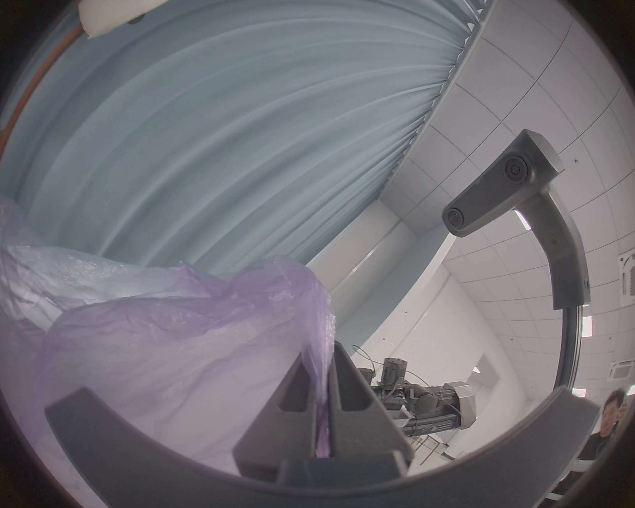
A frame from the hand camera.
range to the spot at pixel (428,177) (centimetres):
195
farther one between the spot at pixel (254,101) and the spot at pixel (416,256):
spot at pixel (416,256)
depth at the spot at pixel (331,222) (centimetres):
189
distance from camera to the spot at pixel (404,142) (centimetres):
153
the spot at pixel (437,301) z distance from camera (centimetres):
263
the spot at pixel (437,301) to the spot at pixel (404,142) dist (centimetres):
261
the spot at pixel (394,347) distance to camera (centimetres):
242
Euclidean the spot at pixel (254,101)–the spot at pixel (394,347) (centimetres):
314
